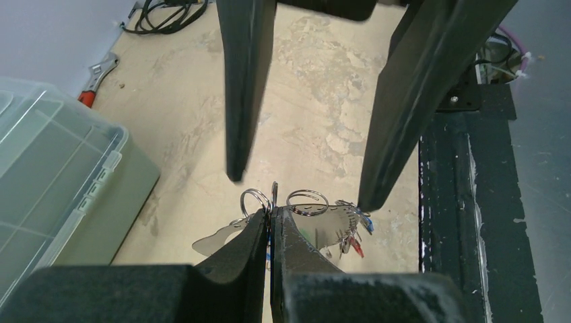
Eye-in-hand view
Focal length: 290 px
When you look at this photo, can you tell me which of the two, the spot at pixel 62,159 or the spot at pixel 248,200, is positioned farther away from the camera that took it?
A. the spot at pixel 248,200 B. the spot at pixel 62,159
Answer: A
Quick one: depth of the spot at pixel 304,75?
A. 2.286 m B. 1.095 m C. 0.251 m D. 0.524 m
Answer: D
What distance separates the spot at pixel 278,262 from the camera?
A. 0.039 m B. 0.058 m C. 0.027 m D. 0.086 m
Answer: D
